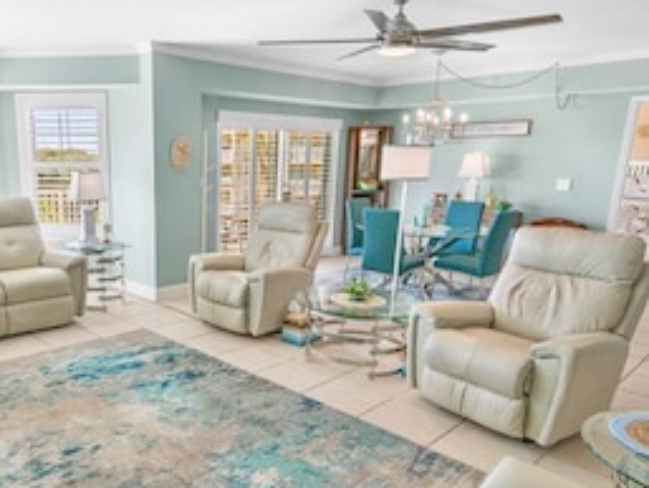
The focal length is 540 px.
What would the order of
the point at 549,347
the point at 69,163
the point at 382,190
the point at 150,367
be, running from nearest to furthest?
the point at 549,347 → the point at 150,367 → the point at 69,163 → the point at 382,190

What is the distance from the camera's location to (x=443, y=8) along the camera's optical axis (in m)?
4.24

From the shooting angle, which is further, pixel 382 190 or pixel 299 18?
pixel 382 190

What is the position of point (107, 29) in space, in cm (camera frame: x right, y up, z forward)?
(-181, 172, 425)

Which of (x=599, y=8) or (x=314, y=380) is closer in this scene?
(x=314, y=380)

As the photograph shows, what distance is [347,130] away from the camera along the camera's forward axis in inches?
318

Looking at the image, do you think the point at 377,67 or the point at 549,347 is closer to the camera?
the point at 549,347

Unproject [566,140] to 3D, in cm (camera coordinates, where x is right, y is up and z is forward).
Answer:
(243, 106, 685)

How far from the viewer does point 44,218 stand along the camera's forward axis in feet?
17.0

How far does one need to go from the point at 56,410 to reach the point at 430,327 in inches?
83.9

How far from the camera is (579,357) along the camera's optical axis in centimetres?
278

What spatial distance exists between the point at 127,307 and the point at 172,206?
1.10 meters

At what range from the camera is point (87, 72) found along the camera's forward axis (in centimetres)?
493

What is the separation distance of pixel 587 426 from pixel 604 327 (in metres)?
1.10

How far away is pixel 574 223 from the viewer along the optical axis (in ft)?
21.9

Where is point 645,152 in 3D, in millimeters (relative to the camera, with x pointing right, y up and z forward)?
(4762, 1337, 10305)

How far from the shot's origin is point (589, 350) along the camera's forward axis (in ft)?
9.30

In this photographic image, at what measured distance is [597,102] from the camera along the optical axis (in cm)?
661

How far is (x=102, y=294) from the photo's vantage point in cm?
469

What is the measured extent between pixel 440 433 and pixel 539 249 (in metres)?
1.22

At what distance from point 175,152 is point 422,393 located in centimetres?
327

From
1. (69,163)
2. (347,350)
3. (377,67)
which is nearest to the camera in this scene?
(347,350)

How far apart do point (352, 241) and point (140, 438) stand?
494 cm
